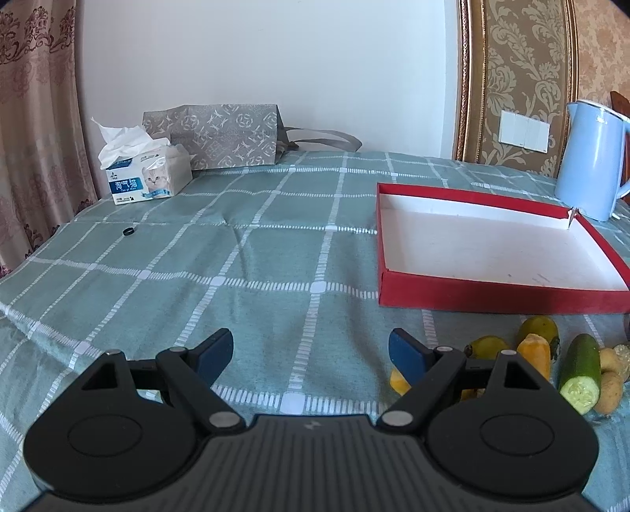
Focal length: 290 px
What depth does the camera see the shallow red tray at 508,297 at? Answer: About 192 mm.
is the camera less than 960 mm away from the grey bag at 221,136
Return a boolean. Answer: true
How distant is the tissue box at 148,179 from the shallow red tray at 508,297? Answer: About 501 mm, straight-line.
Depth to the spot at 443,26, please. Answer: Roughly 539 mm from the viewpoint.
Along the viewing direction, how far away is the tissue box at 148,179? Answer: 413 mm from the camera.
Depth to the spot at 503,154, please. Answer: 633 mm or so.
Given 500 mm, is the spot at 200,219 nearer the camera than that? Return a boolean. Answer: true
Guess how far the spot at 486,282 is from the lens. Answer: 188 mm.
